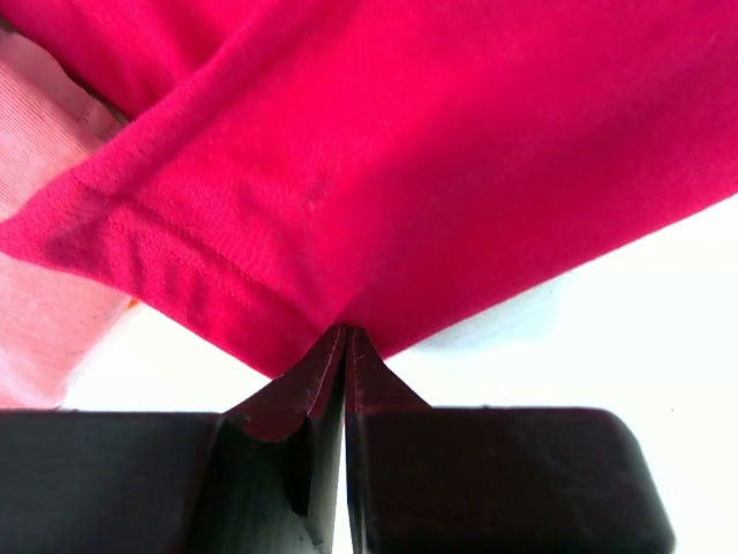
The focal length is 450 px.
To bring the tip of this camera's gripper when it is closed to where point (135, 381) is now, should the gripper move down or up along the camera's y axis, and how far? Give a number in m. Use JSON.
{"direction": "down", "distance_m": 0.026}

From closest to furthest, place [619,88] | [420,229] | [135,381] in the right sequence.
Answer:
[619,88] < [420,229] < [135,381]

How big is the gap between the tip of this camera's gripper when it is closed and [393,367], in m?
0.02

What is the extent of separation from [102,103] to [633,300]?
0.15m

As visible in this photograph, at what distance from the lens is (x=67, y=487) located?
31mm

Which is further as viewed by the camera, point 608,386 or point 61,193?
point 608,386

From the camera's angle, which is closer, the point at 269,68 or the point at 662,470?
the point at 269,68

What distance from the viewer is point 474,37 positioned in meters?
0.10

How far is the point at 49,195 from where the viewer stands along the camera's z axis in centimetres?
10.3

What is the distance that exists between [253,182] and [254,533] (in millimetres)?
94

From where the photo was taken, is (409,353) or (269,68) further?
(409,353)

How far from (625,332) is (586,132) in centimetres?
6.0

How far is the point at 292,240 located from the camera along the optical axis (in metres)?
0.12

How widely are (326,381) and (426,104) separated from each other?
0.219ft

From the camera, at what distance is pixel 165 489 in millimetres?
31

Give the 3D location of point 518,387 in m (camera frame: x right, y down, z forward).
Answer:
(0.050, 0.033, 0.146)

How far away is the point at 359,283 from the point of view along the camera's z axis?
0.416 feet

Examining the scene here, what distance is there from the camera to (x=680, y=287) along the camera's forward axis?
0.12 metres

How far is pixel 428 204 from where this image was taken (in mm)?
115

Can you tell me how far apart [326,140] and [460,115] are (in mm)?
33

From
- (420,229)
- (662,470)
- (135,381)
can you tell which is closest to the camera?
(420,229)

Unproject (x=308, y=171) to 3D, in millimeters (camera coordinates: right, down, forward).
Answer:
(-14, -29, 115)

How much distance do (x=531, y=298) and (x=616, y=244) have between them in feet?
0.09

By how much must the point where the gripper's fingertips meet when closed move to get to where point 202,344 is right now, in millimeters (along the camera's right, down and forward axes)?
(-58, 6, 26)

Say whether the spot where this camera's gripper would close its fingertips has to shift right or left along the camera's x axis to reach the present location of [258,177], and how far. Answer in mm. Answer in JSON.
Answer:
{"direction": "left", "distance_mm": 22}

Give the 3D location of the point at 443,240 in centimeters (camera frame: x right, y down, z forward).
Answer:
(2.1, -1.2, 11.9)

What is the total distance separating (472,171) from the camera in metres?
0.11
